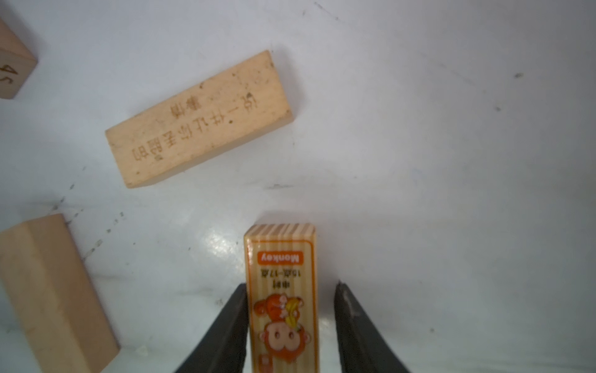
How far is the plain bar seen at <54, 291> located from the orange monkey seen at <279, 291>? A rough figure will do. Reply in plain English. That's roughly 10 centimeters.
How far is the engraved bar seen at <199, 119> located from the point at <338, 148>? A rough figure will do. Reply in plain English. That's roughly 6 centimeters.
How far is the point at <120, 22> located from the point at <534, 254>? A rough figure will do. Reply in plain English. That's roughly 21 centimeters.
